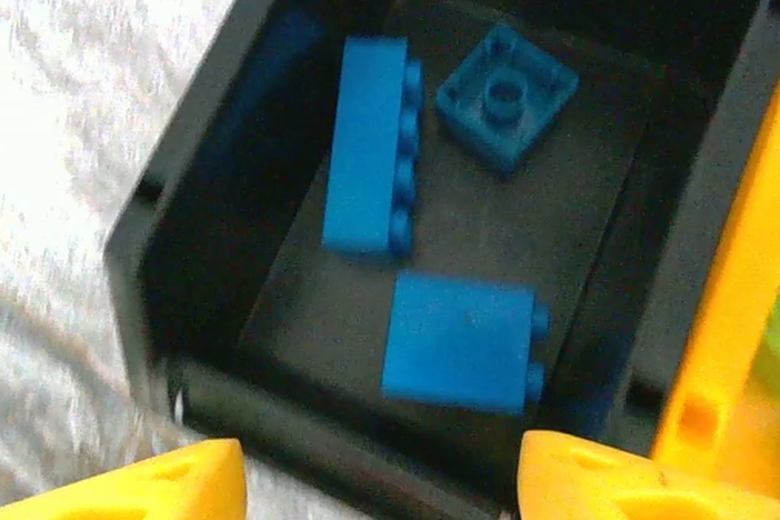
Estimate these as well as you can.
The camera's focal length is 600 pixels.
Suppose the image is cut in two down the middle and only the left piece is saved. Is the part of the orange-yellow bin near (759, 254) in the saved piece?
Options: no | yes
no
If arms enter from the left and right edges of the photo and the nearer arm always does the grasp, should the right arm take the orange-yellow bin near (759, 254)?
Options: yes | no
yes
